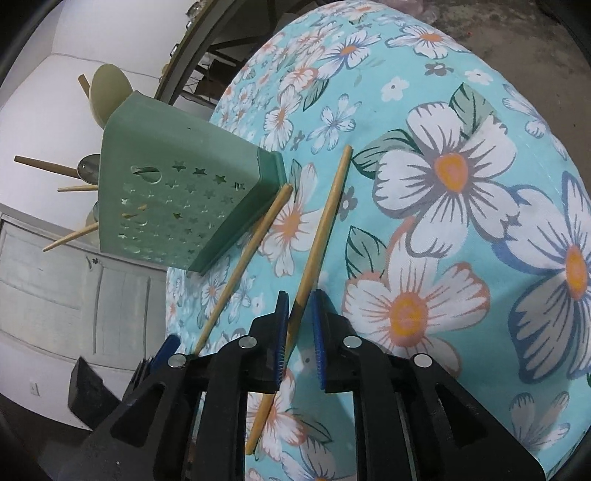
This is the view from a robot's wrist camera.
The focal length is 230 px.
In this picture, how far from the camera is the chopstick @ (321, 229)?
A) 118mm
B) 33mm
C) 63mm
A) 118mm

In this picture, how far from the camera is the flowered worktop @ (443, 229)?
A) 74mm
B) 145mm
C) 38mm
A) 74mm

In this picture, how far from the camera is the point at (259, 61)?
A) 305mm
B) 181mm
A) 305mm

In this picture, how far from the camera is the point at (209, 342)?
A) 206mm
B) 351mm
A) 206mm

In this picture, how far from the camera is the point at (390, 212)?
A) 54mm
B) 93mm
B) 93mm

